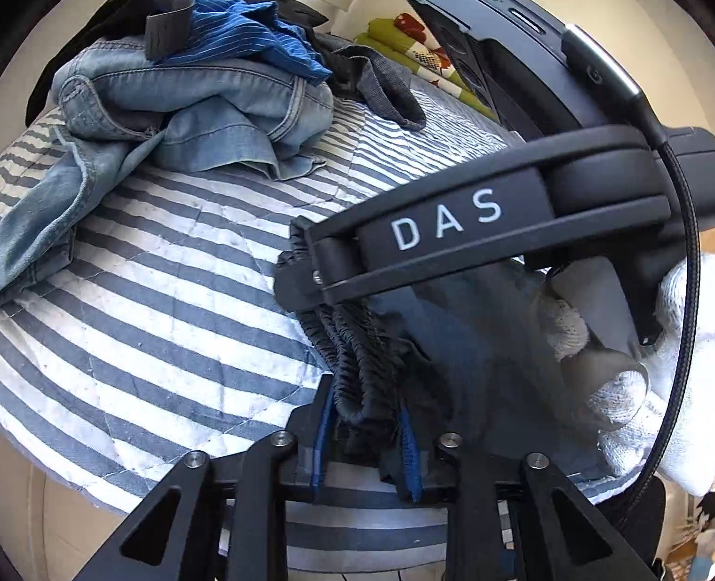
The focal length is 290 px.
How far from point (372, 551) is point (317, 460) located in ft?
0.199

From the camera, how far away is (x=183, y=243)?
13.6 centimetres

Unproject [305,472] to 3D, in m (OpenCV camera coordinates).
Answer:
(-0.014, 0.049, 0.066)

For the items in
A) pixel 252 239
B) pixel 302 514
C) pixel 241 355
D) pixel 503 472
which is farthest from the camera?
pixel 252 239

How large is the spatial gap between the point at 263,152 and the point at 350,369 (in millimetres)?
149

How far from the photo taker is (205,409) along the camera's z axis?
0.320 ft

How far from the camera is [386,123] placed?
0.345 metres

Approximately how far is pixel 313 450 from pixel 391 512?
6.1 centimetres

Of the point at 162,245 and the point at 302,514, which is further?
the point at 162,245

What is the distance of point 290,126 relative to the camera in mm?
174

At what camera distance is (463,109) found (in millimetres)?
855

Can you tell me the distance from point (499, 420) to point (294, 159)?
230 millimetres

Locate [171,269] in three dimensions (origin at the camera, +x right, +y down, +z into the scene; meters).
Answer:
(-0.095, -0.012, 0.125)

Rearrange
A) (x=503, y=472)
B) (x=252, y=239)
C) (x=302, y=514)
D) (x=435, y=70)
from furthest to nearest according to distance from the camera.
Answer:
(x=435, y=70), (x=252, y=239), (x=302, y=514), (x=503, y=472)

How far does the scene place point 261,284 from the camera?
0.142 m

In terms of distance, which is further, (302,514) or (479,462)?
(302,514)

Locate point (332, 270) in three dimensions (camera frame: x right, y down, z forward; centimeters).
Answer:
(-0.6, -0.5, 7.4)

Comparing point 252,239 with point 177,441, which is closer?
point 177,441

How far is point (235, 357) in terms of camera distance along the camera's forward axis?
0.381ft

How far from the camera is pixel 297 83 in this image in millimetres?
160

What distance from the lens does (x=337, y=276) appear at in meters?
0.074

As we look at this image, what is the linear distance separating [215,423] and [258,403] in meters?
0.021

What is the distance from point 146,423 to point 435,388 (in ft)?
0.442
